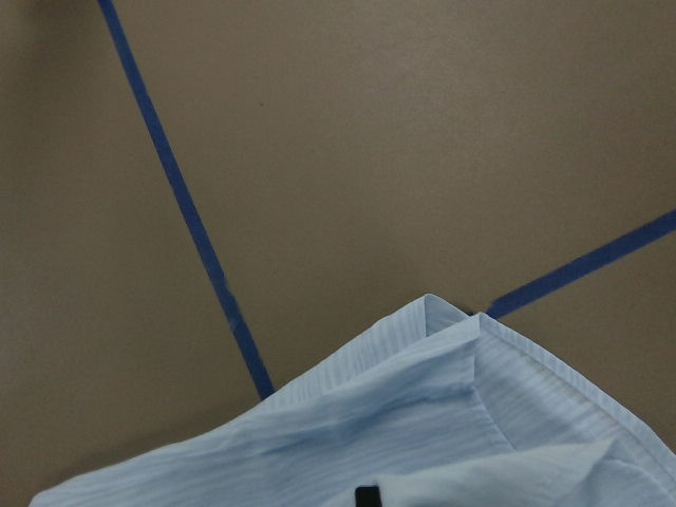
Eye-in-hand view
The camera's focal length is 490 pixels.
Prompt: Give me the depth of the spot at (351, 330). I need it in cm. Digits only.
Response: 27.6

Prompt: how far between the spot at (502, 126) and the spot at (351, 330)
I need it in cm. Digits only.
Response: 14.8

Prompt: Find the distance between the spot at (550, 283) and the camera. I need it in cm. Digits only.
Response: 26.2

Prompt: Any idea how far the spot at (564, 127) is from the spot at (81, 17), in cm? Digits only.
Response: 35.3

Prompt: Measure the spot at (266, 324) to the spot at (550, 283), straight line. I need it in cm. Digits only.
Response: 16.0

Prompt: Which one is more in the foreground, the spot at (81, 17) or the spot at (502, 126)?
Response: spot at (502, 126)

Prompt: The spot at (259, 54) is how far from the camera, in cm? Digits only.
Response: 33.1

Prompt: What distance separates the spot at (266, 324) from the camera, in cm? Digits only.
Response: 28.6

